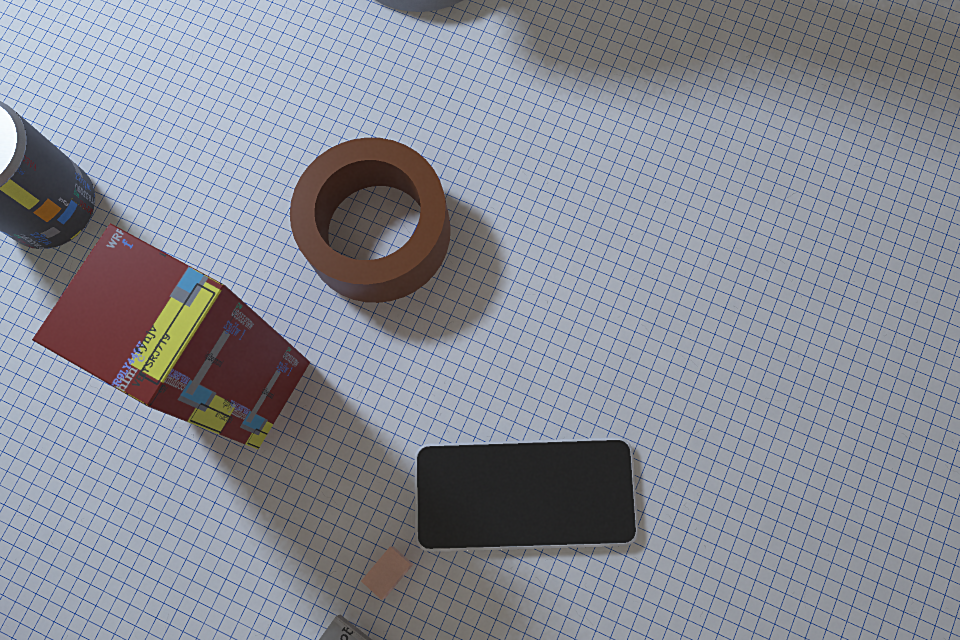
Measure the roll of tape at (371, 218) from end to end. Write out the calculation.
Actual size ~ 11.9 cm
Opposite edges: (335, 146), (409, 293)
Size in the image = sqrt((409 - 335)**2 + (293 - 146)**2) = 165 px
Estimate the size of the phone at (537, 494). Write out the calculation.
Actual size ~ 15.2 cm
Opposite edges: (415, 498), (635, 491)
Size in the image = sqrt((635 - 415)**2 + (498 - 491)**2) = 220 px
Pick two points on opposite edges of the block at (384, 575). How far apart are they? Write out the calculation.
Actual size ~ 3.1 cm
Opposite edges: (372, 590), (402, 554)
Size in the image = sqrt((402 - 372)**2 + (590 - 554)**2) = 47 px
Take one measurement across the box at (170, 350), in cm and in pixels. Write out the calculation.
Actual size ~ 7.2 cm
Opposite edges: (141, 402), (212, 279)
Size in the image = sqrt((212 - 141)**2 + (402 - 279)**2) = 142 px
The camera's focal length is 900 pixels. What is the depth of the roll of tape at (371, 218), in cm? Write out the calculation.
Distance from the camera = focal length * actual size / size in the image = 900 * 11.9 / 165 = 64.9 cm
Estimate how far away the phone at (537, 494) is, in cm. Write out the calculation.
Distance from the camera = focal length * actual size / size in the image = 900 * 15.2 / 220 = 62.2 cm
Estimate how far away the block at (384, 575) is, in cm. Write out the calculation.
Distance from the camera = focal length * actual size / size in the image = 900 * 3.1 / 47 = 59.4 cm
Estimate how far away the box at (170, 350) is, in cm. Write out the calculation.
Distance from the camera = focal length * actual size / size in the image = 900 * 7.2 / 142 = 45.6 cm
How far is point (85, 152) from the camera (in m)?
0.716
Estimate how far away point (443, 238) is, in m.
0.651
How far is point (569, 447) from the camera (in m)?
0.633
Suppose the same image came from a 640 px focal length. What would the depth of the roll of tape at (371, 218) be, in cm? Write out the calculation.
Distance from the camera = focal length * actual size / size in the image = 640 * 11.9 / 165 = 46.2 cm
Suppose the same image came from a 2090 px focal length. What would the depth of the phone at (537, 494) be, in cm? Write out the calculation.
Distance from the camera = focal length * actual size / size in the image = 2090 * 15.2 / 220 = 144.4 cm
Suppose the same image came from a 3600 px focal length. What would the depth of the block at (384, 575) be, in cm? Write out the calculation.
Distance from the camera = focal length * actual size / size in the image = 3600 * 3.1 / 47 = 237.4 cm
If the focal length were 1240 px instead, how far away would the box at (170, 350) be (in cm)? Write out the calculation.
Distance from the camera = focal length * actual size / size in the image = 1240 * 7.2 / 142 = 62.9 cm
